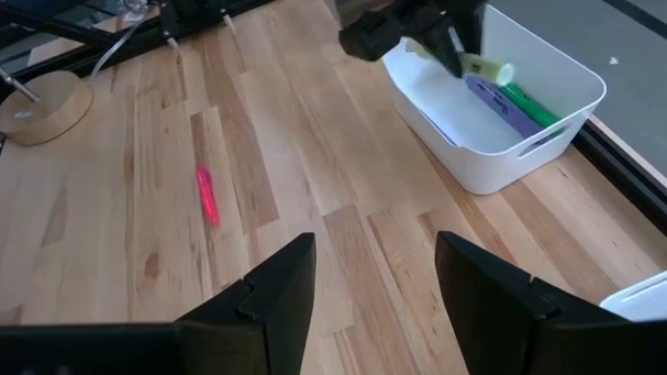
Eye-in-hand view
The estimated depth of pixel 378,222 from the camera is 14 inches.
Measured from the camera, pixel 653,18 is 60 inches away.
The distance between the camera and pixel 148,266 comes out to 16 inches.
The camera depth at pixel 226,208 is 17 inches.
Going straight from pixel 367,40 to pixel 471,208 covers 8 inches.
The segment joining pixel 80,21 and pixel 226,208 has a length of 26 inches.
Pixel 471,208 is at a depth of 14 inches.
Pixel 367,40 lies at roughly 11 inches from the camera.
